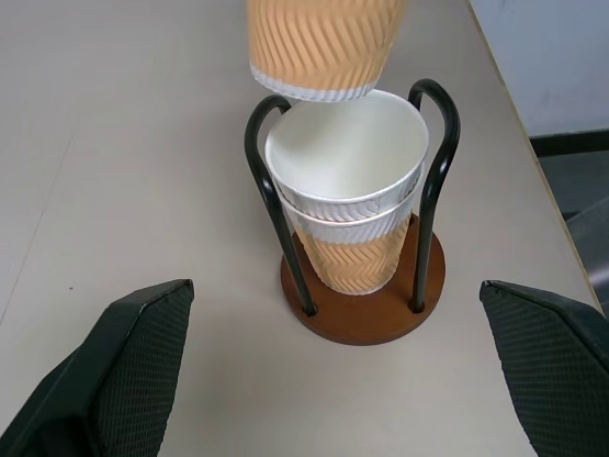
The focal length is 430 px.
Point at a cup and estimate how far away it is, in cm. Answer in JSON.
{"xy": [318, 47], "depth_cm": 13.7}
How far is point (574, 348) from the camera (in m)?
0.070
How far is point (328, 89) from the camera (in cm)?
15.0
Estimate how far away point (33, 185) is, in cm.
39.0
